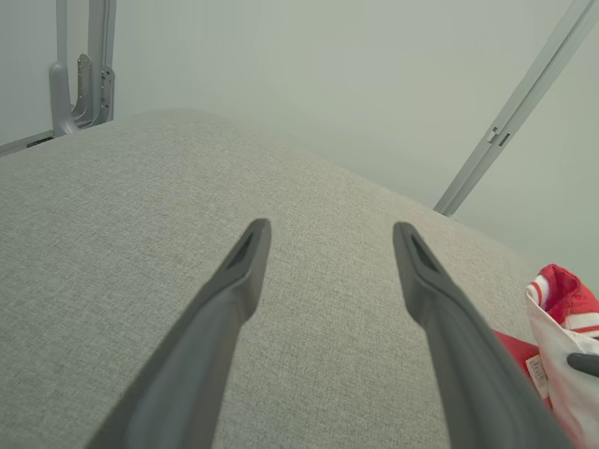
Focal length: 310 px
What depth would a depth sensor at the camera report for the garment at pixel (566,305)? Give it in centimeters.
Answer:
21.7cm
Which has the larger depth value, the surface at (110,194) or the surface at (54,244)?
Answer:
the surface at (110,194)
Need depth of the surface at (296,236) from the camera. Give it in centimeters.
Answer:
30.3cm
